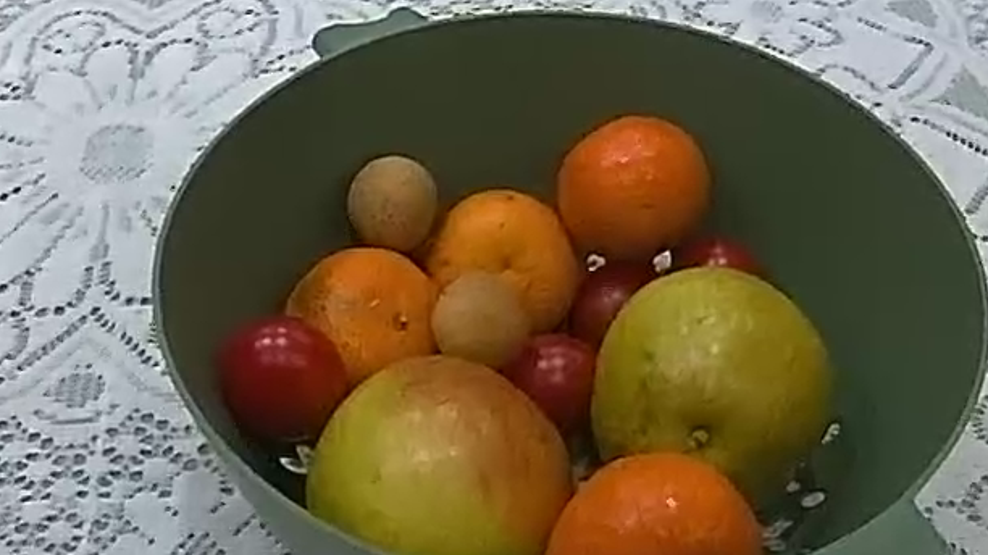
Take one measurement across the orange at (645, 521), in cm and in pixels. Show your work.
Actual span ≈ 4.3 cm
Edges: (557, 521), (757, 521)
Span in pixels = 757 − 557 = 200 px
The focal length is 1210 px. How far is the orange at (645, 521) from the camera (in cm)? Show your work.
Depth = focal length × actual span / span in pixels = 1210 × 4.3 / 200 = 26.0 cm
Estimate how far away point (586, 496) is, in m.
0.261
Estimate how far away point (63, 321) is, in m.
0.380
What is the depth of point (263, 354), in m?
0.295
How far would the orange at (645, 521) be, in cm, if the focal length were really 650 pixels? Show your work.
Depth = focal length × actual span / span in pixels = 650 × 4.3 / 200 = 14.0 cm
